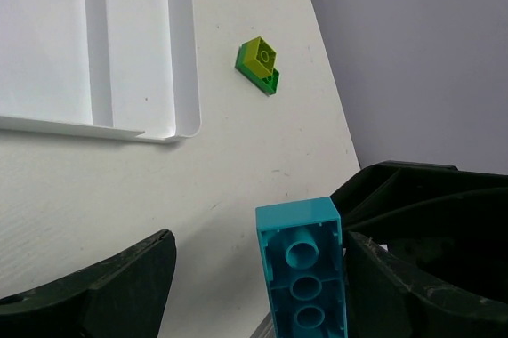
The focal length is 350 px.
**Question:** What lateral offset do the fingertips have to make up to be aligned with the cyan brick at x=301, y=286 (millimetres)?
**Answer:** Right: 18mm

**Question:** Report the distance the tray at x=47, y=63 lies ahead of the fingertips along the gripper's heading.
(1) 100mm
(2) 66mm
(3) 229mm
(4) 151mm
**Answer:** 4

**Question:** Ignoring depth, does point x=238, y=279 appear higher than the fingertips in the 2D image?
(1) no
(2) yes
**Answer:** 1

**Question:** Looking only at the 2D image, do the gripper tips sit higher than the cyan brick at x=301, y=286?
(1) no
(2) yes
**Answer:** 2

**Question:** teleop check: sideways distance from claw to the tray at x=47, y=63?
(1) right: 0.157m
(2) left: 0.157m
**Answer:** 2

